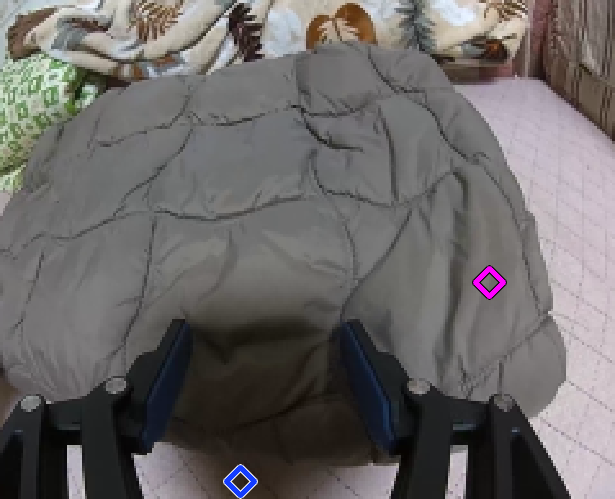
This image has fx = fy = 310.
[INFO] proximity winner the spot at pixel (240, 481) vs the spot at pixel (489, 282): the spot at pixel (489, 282)
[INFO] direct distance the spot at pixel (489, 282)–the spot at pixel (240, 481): 17.4cm
